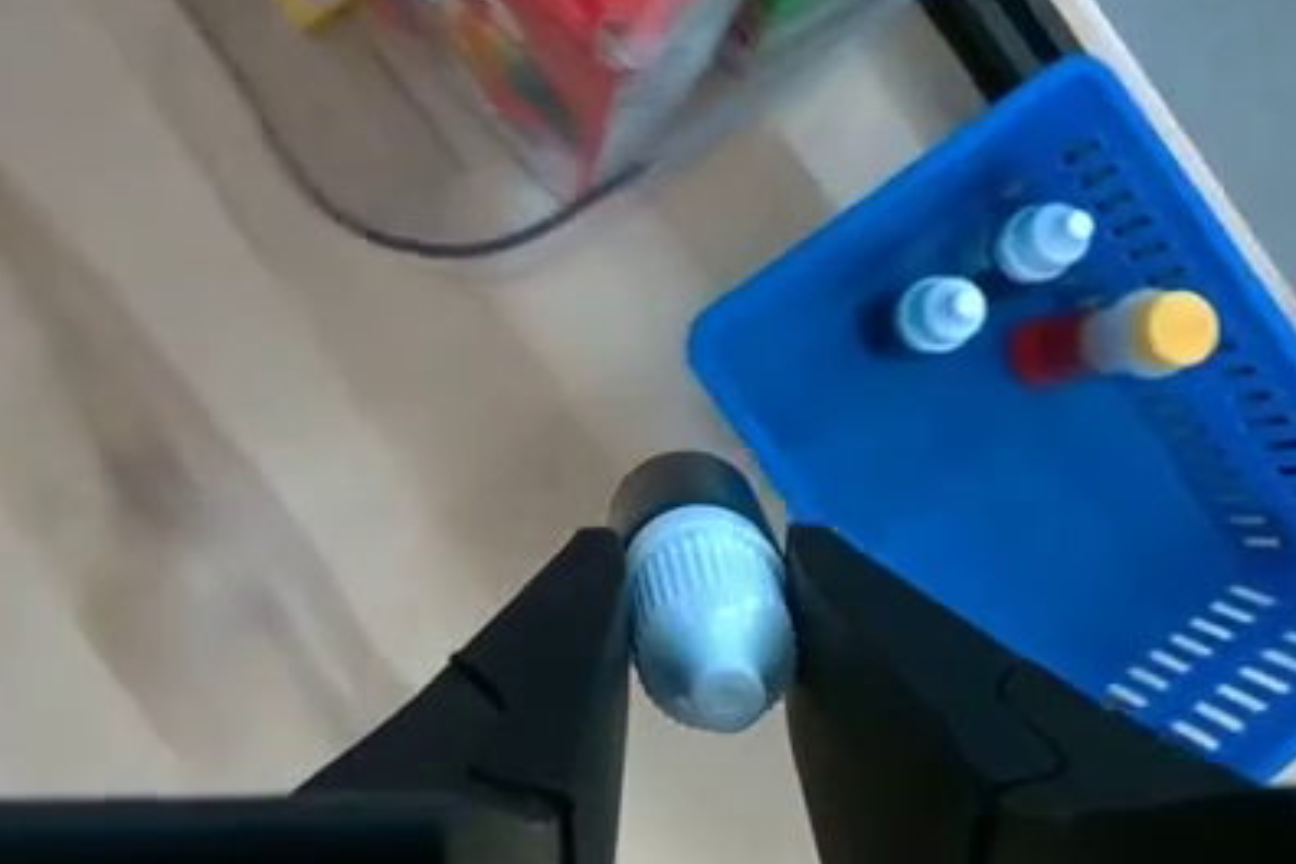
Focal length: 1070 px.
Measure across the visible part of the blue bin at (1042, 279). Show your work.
True size ≈ 14.8 cm
Edges: (881, 189), (1286, 765)
Size in pixels = sqrt((1286 - 881)^2 + (765 - 189)^2) = 704 px
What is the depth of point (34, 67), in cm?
27.3
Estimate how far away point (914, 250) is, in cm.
27.8
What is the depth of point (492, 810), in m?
0.045
